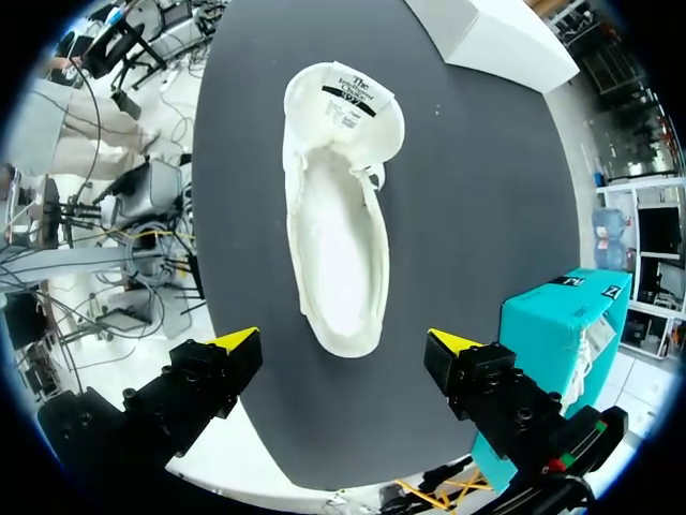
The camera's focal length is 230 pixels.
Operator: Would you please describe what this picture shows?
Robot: A white shoe lies on a dark grey tabletop in front of two black gripper fingers with yellow tips, with a teal box to the right and a cluttered room with cables in the background.
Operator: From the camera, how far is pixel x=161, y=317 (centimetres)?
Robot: Approximately 64.8 cm
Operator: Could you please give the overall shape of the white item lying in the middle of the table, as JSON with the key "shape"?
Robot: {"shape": "elongated with rounded ends"}
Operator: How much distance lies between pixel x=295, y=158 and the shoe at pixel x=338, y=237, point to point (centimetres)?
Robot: Approximately 12.0 cm
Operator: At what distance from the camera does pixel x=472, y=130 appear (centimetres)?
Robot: Approximately 26.2 cm
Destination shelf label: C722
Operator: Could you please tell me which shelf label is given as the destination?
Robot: The destination shelf label is C722.
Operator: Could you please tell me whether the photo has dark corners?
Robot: Yes, the corners of the photo are dark, as in a wide-angle view.
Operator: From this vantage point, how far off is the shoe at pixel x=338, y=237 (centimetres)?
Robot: Approximately 25.2 cm
